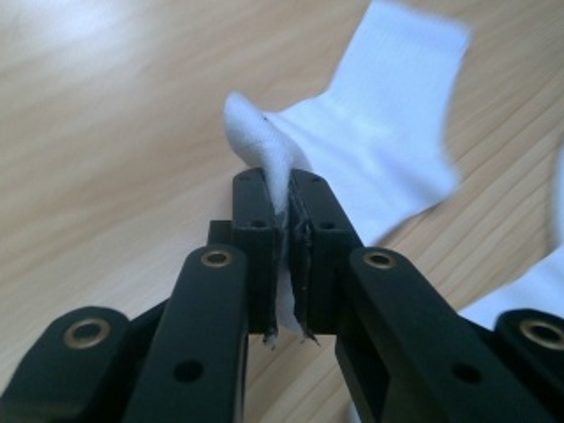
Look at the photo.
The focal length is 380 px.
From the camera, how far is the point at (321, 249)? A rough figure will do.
3 inches
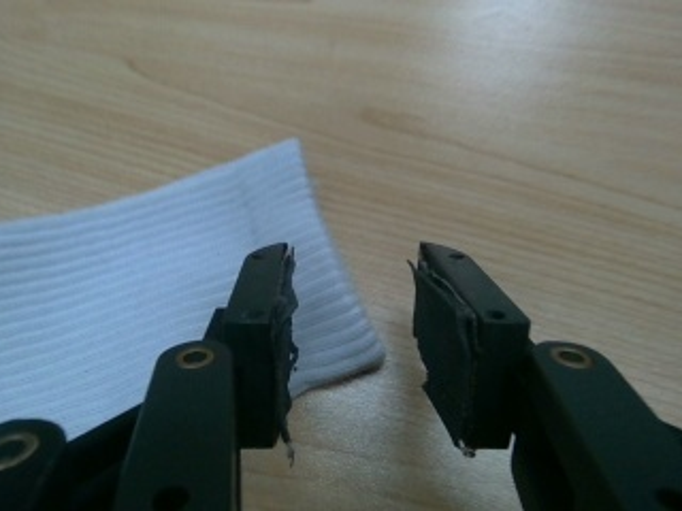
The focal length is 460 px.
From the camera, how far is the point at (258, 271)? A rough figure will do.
3 inches
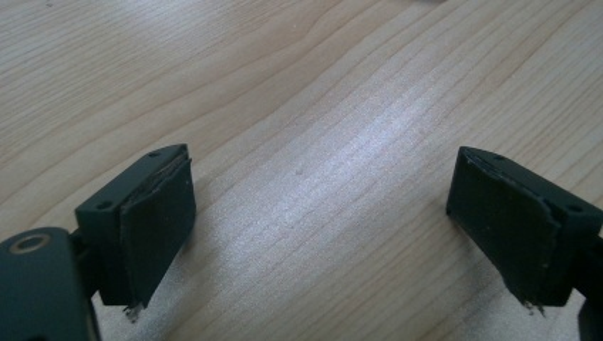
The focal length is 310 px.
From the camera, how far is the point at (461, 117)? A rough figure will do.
5 inches
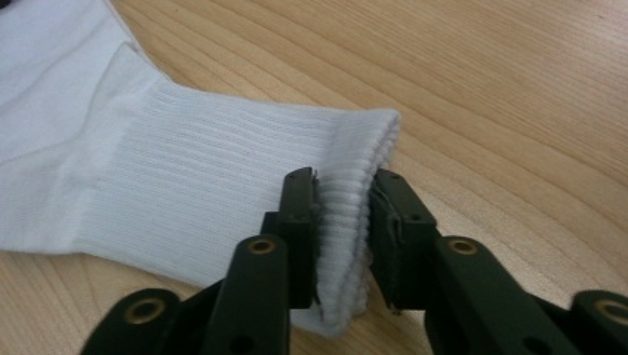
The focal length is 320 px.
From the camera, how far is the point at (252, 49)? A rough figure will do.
6 inches
